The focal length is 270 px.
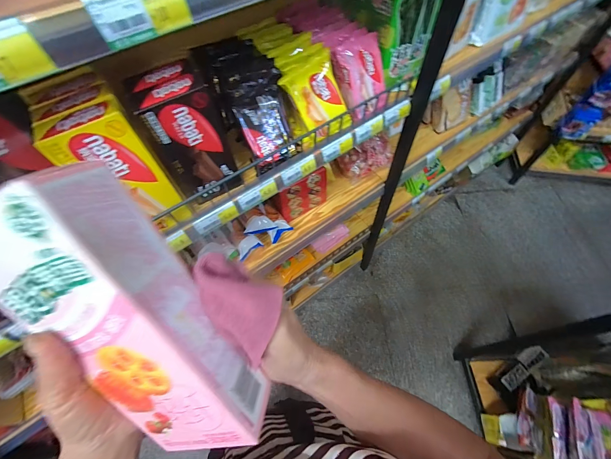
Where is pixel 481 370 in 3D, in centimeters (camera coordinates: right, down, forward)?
(69.7, 56.1, 105.5)

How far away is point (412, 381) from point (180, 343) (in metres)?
1.277

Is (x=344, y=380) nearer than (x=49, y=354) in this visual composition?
No

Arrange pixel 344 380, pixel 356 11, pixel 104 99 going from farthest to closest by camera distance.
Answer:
pixel 356 11 > pixel 104 99 > pixel 344 380

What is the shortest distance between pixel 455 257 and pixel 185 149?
1478 millimetres

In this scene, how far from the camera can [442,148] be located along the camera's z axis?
3.084ft

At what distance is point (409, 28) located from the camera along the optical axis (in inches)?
20.74

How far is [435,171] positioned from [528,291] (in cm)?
77.0

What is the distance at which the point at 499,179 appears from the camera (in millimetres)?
1673

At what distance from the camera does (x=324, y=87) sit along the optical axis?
0.495 metres

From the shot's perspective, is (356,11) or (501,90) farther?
(501,90)

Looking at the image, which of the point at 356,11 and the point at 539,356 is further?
the point at 539,356

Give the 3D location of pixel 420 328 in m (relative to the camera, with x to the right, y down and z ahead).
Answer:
(0.552, 0.478, 1.277)

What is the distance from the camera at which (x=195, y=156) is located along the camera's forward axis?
15.74 inches

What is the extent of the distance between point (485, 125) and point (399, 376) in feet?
4.301

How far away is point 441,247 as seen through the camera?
149.0 centimetres

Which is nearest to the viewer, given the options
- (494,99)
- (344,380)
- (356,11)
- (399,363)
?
(344,380)

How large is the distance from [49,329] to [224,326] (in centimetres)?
10.9

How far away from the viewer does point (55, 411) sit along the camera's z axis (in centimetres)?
18.2

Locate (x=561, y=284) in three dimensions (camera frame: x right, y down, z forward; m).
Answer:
(1.286, 0.279, 1.335)

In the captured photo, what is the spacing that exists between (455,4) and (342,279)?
1.146m

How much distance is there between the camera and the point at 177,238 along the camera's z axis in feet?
1.496

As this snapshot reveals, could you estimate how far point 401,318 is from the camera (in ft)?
4.289
